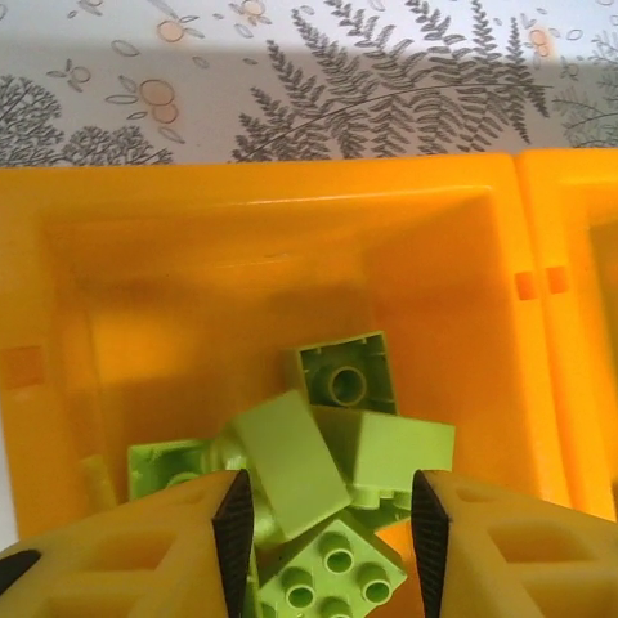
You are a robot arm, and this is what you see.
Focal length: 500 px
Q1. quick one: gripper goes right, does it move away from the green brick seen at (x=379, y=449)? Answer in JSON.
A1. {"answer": false}

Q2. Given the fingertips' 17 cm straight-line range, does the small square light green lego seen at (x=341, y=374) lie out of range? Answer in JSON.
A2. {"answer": false}

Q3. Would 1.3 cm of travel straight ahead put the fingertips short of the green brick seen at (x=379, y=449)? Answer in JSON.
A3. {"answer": true}

